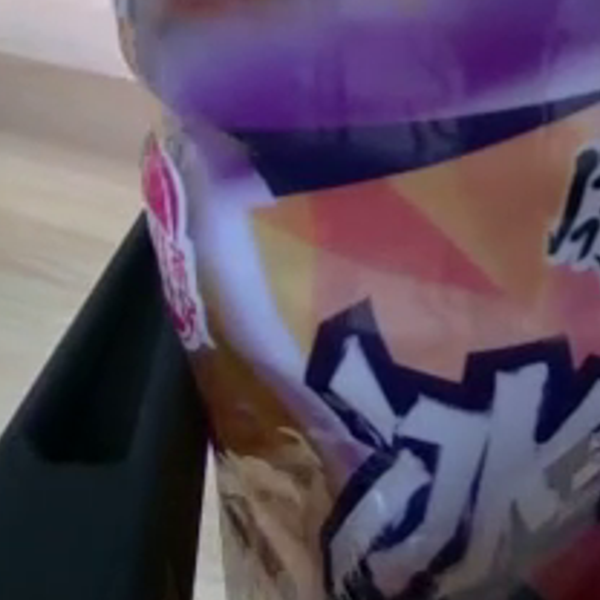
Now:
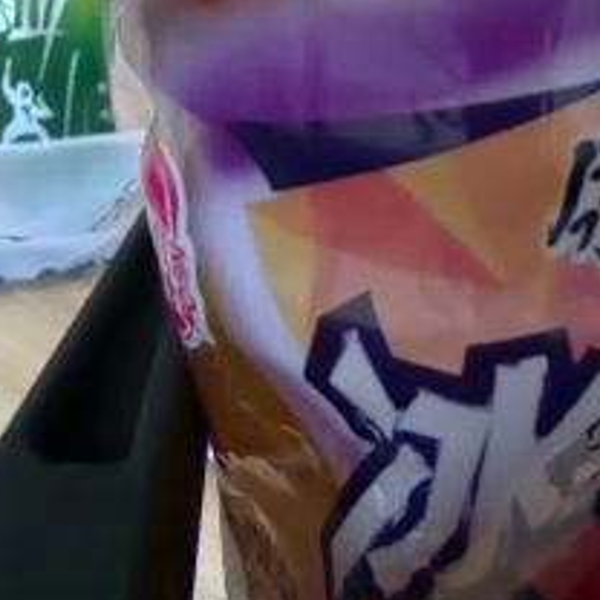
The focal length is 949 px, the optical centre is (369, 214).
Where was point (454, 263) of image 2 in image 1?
moved
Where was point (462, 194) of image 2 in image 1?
moved
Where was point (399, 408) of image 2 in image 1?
moved
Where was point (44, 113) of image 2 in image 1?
out of view
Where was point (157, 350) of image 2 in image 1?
on the gripper
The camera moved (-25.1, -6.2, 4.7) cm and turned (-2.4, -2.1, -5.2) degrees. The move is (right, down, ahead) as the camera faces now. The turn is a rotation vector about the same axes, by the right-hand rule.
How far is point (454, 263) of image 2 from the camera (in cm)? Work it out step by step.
Same point in image 1: it moved, so can't triangulate
Depth ≈ 6.8 cm
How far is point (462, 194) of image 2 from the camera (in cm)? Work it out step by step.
Same point in image 1: it moved, so can't triangulate
Depth ≈ 6.6 cm
